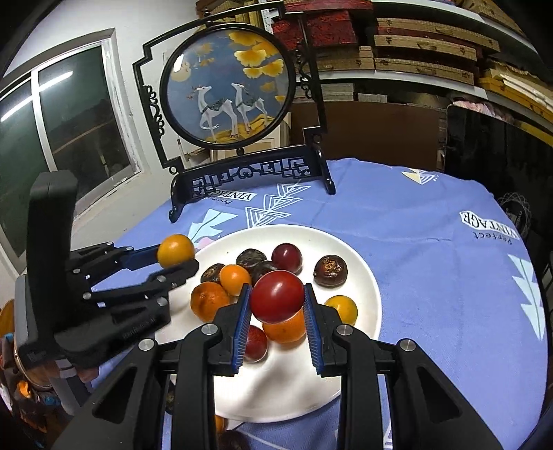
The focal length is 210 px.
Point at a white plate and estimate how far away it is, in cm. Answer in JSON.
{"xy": [283, 386], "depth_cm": 16.4}
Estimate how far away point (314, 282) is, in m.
0.259
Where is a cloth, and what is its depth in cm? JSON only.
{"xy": [446, 257], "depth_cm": 23.9}
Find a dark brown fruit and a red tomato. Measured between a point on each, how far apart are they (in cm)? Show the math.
Dark brown fruit: at (331, 269), depth ≈ 24.0 cm
Red tomato: at (277, 297), depth ≈ 10.5 cm
Difference across the image ≈ 6.2 cm
Depth difference = 24.0 − 10.5 = 13.5 cm
Total distance = √(difference across the image² + depth difference²) = √(6.2² + 13.5²) = 14.9 cm
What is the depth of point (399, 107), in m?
0.772
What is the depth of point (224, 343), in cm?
7.0
